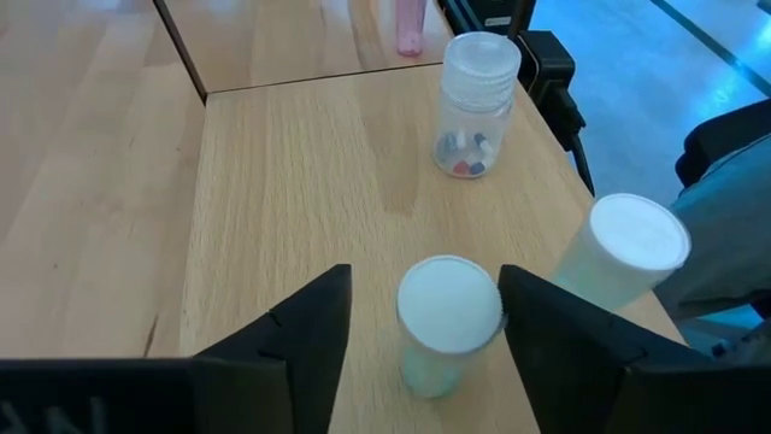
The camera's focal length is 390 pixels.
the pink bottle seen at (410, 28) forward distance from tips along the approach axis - 0.270 meters
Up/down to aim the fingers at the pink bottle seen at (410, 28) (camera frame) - Up
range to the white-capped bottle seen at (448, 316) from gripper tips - 0.014 meters
